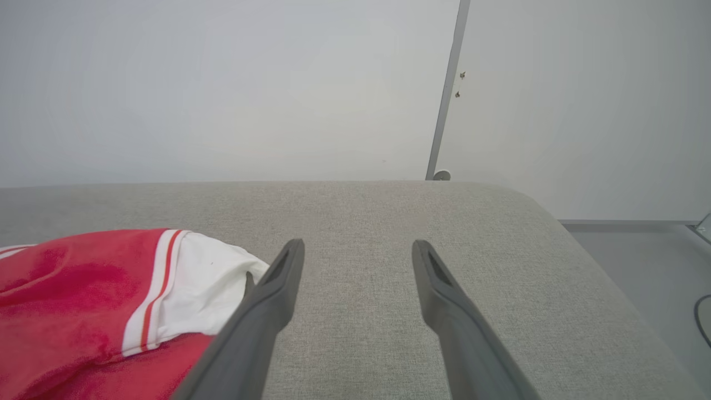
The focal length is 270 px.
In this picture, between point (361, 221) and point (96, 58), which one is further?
point (96, 58)

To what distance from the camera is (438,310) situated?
81mm

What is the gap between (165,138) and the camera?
531mm

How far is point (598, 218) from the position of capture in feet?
2.517

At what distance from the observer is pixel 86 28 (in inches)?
16.06

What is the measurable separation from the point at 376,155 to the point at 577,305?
0.420 meters

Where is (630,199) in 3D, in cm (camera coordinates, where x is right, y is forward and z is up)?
(75.9, 72.8, 0.0)

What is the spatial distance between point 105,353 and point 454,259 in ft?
0.966

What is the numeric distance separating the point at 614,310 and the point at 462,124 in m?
0.459

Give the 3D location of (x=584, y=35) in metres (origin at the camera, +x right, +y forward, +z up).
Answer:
(0.444, 0.508, 0.318)

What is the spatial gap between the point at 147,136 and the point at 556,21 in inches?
31.95

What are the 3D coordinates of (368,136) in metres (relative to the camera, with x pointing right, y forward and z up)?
(0.027, 0.562, 0.128)

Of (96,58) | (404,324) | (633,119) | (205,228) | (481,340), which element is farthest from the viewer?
(633,119)

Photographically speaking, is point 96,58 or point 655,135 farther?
point 655,135

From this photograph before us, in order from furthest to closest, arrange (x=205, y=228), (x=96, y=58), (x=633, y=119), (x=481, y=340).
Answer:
1. (x=633, y=119)
2. (x=96, y=58)
3. (x=205, y=228)
4. (x=481, y=340)

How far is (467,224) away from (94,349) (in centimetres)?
36.2

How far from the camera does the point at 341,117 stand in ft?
1.752

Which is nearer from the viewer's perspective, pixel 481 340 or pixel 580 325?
pixel 481 340

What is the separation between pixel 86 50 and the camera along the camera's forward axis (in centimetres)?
42.7

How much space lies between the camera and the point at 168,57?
1.472ft

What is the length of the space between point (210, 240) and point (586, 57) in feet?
2.411

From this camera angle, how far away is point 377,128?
0.551m

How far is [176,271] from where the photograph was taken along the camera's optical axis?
218 mm
